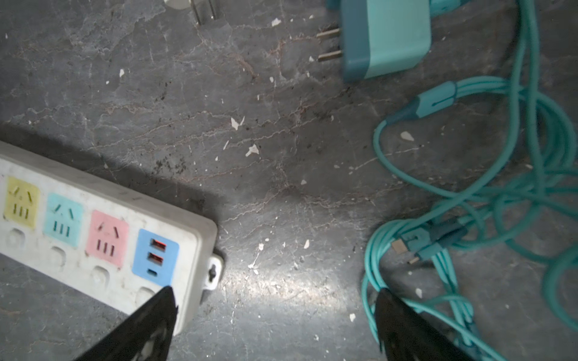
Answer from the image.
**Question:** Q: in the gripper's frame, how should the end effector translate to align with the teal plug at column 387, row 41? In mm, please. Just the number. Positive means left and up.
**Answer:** [-65, 102]

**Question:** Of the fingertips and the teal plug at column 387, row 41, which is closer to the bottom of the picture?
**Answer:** the fingertips

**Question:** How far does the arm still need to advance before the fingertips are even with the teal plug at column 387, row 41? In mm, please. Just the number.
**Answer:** 73

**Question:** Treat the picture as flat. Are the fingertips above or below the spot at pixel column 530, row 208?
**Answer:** below

